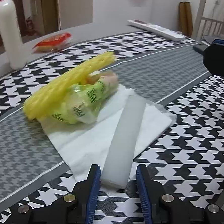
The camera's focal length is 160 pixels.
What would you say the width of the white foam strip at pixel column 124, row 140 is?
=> 2.3 cm
